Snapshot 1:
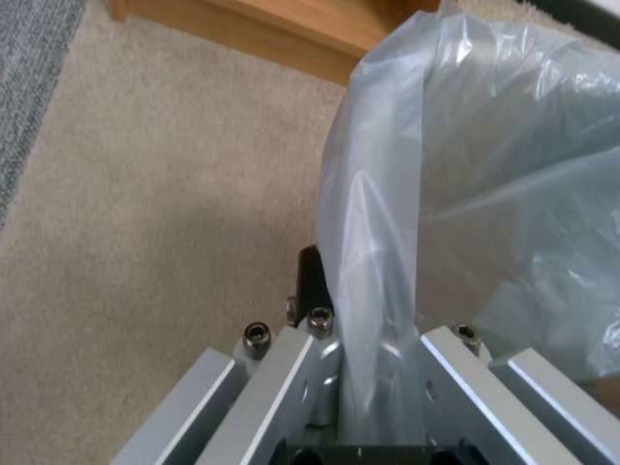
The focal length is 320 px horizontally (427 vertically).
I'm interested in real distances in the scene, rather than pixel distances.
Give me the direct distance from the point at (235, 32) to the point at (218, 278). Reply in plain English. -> Best guess: 24.4 centimeters.
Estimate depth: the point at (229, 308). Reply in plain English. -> It's 33.0 centimeters away.
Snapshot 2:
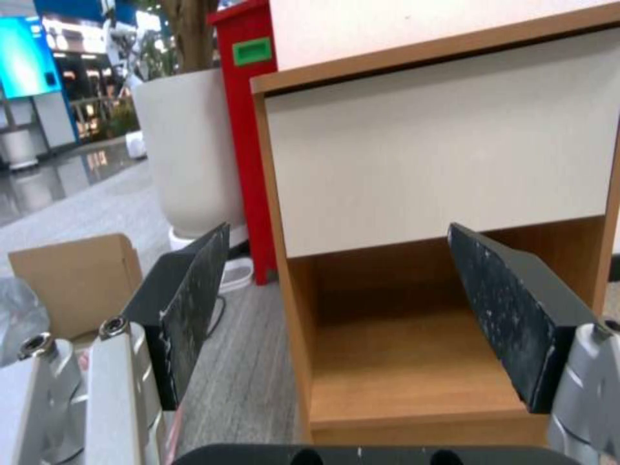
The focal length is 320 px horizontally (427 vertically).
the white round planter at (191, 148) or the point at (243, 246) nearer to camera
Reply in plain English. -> The white round planter at (191, 148), it seems.
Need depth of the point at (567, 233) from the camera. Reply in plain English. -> Close to 42.6 centimeters.
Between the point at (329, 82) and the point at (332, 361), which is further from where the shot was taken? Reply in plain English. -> The point at (332, 361) is the more distant one.
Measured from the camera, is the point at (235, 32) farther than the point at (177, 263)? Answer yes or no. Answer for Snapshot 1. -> yes
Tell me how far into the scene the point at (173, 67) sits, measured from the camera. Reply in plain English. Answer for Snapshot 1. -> The point at (173, 67) sits about 39.5 centimeters away.
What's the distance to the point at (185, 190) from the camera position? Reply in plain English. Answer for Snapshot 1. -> I'd estimate 35.4 centimeters.
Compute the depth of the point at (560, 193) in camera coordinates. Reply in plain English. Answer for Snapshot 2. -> About 34.5 centimeters from the camera.
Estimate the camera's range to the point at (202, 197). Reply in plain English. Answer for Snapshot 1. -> The depth is 35.7 centimeters.
